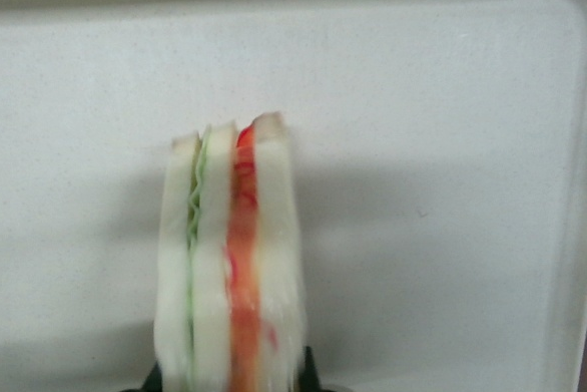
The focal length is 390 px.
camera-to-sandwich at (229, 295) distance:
0.127 meters
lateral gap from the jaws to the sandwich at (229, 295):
left: 0.001 meters
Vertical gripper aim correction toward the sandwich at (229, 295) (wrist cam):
up
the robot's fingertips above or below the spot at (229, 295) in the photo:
below
